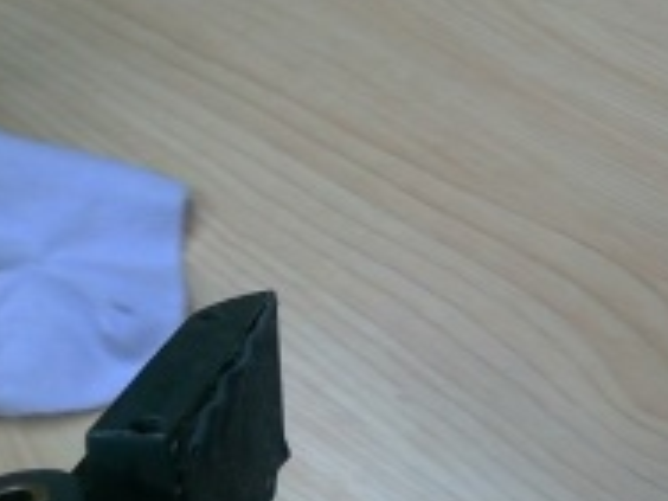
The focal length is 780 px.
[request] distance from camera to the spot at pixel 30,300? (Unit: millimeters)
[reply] 245 millimeters, roughly.
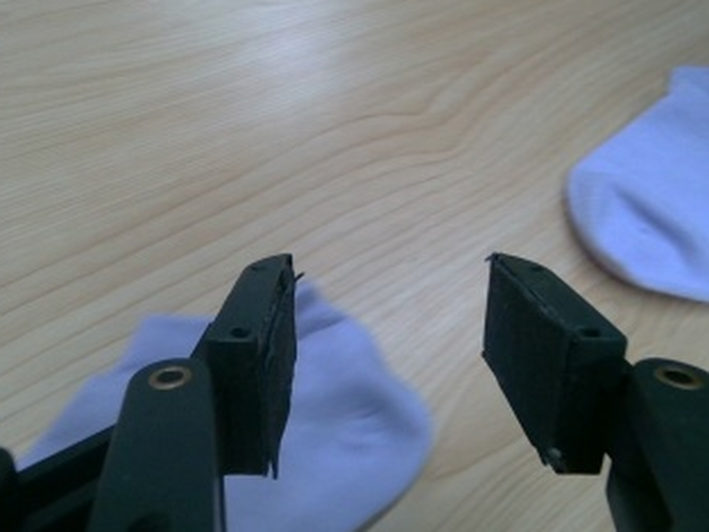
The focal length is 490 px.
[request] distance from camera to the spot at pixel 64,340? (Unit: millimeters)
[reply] 157 millimeters, roughly.
